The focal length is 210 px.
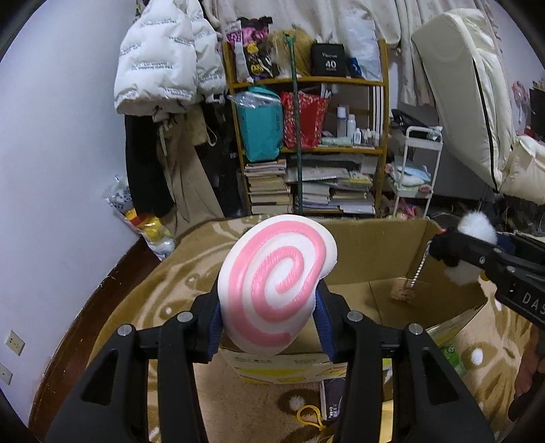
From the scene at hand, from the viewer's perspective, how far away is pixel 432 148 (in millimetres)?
629

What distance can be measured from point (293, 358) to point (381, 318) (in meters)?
0.171

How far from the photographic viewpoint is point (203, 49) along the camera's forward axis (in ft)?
1.806

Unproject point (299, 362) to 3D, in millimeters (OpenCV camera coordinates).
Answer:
(21, 99, 124)

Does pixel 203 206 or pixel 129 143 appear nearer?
pixel 129 143

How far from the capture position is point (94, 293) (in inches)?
28.01

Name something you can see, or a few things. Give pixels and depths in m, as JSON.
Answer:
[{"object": "pink swirl toy", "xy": [277, 285], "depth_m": 0.099}, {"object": "small tag", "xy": [403, 294], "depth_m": 0.244}, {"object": "cardboard box", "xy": [385, 245], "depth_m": 0.243}, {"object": "book", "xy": [266, 192], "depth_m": 1.021}]

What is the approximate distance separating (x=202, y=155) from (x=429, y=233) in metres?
0.955

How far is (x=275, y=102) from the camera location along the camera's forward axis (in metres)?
0.763

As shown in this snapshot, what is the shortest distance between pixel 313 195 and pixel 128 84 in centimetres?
91.7

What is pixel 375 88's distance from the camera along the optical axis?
820mm

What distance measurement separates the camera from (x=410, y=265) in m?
0.261

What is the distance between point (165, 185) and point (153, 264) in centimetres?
48.5

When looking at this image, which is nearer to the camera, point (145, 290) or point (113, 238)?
point (145, 290)

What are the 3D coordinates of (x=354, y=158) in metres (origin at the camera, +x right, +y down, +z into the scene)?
(0.419, -0.315, 0.946)

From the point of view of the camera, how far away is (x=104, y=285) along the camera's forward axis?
776 millimetres

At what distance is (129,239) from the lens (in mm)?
963

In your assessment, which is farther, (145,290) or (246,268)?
(145,290)
